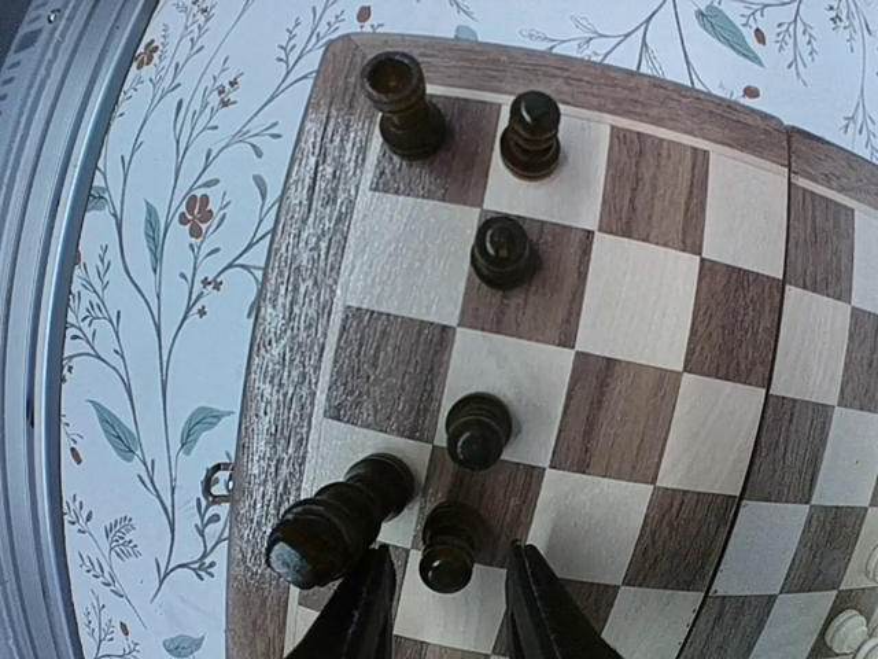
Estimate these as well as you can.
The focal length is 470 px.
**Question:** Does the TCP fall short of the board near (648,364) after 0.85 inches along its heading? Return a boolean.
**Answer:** true

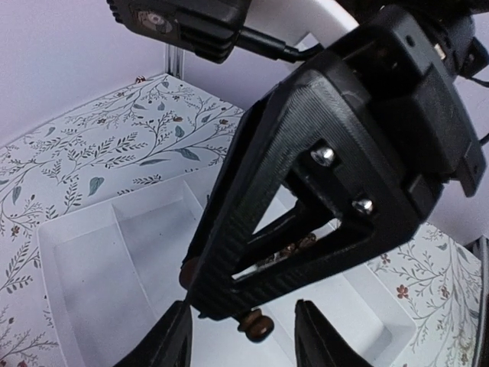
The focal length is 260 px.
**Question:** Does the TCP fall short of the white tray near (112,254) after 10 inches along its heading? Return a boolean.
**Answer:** false

